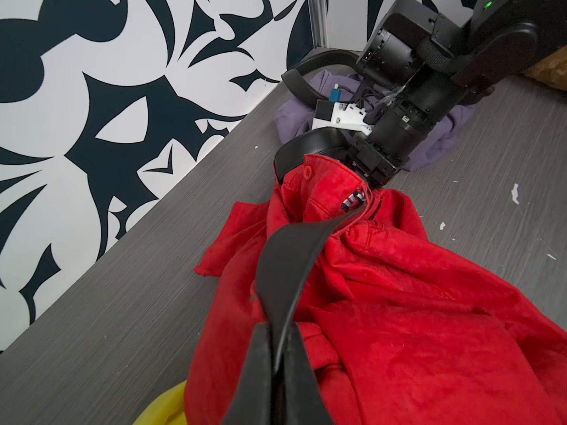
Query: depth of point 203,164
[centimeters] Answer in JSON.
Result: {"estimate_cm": 57.0}
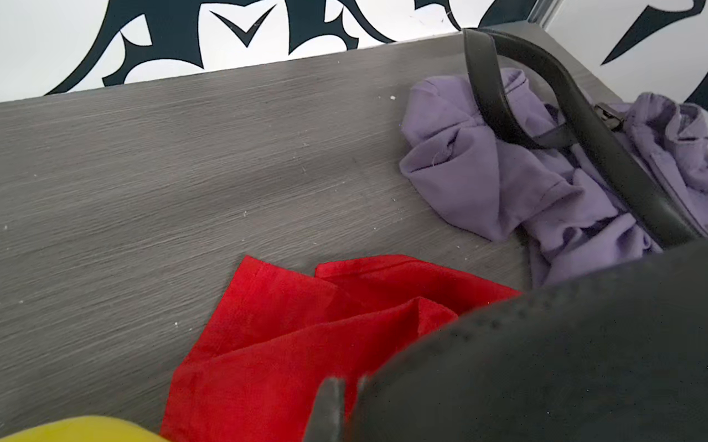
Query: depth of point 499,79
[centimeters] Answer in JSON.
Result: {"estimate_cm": 39.9}
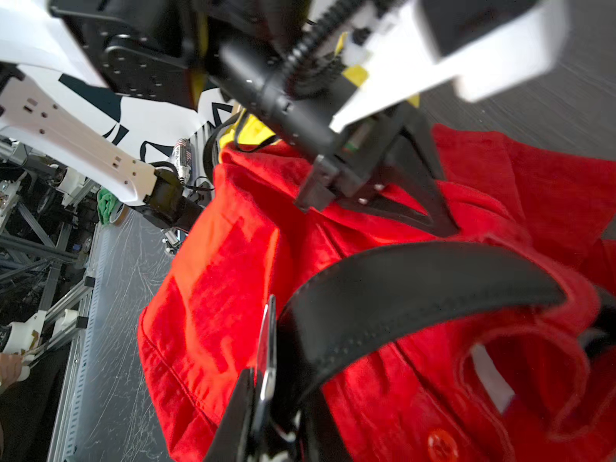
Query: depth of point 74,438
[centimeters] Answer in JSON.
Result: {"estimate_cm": 50.0}
